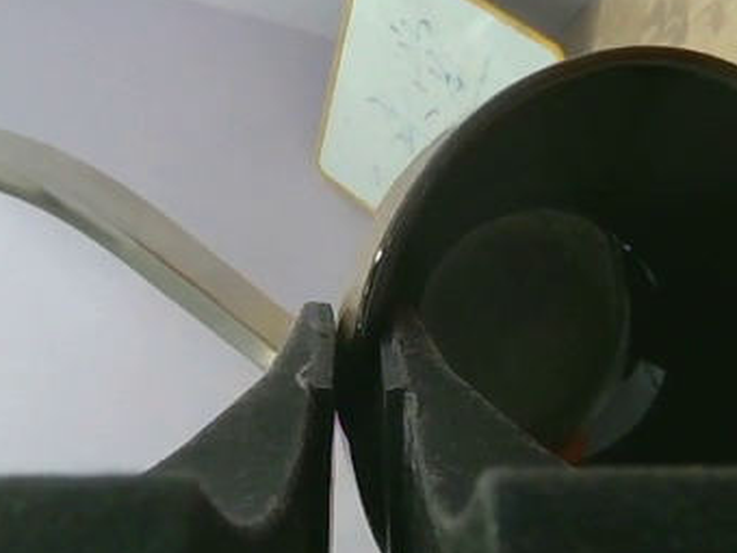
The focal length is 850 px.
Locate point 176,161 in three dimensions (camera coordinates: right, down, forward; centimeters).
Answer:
(-21.1, -12.7, 93.0)

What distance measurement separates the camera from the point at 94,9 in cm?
93.7

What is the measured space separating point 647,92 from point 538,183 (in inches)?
1.25

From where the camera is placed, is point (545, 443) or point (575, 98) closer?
point (575, 98)

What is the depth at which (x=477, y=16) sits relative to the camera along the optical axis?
686 mm

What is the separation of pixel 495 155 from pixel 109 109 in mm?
848

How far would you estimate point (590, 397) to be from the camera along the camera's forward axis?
0.191 meters

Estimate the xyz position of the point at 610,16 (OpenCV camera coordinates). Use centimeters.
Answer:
(18.0, -19.4, 62.2)

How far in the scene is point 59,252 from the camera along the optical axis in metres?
0.915

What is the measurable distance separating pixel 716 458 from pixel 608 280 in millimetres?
43

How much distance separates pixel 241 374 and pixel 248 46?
362 millimetres

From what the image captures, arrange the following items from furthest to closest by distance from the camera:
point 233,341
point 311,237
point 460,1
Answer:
point 311,237
point 460,1
point 233,341

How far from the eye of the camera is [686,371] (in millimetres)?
184

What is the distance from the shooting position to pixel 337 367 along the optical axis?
13.0cm

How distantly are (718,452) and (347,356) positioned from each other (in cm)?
9.3

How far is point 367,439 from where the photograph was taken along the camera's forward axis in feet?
0.425

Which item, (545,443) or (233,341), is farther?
(233,341)

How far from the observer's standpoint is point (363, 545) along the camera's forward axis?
903 mm

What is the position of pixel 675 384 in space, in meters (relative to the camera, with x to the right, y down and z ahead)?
(0.067, 0.023, 0.186)

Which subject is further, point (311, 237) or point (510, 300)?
point (311, 237)

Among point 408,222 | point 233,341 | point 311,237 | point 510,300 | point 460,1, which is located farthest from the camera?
point 311,237

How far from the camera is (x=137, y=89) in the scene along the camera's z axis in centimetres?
93.4

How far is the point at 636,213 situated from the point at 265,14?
0.812 metres
